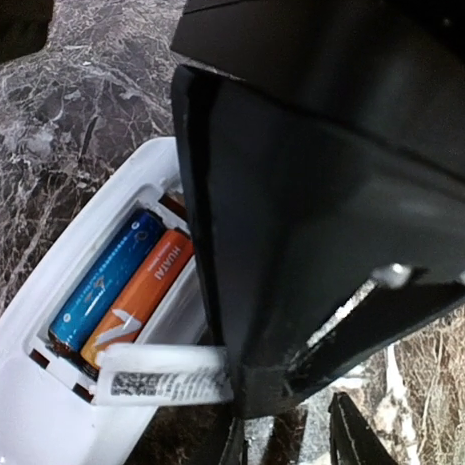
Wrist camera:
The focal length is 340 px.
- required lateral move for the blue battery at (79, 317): left
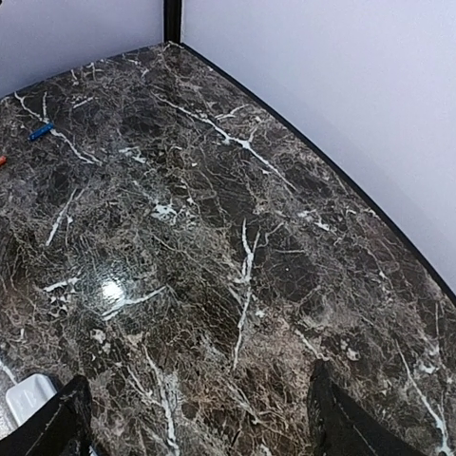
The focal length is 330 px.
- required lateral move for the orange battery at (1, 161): left
